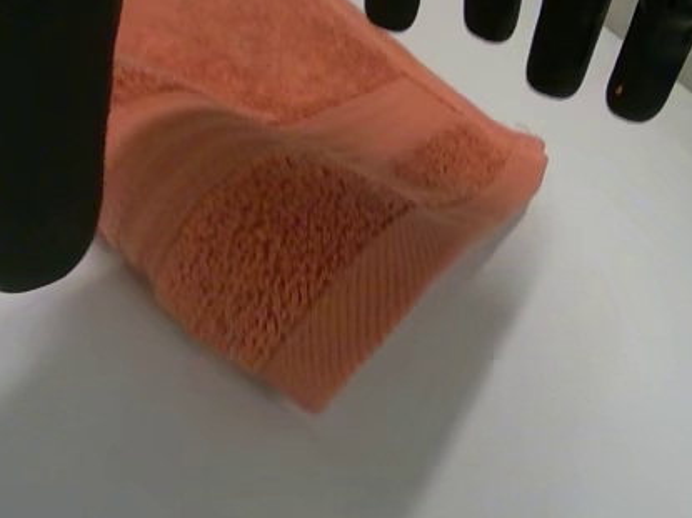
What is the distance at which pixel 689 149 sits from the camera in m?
0.460

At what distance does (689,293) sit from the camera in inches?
12.54

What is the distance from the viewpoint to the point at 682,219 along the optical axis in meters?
0.371

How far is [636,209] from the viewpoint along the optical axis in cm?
35.4
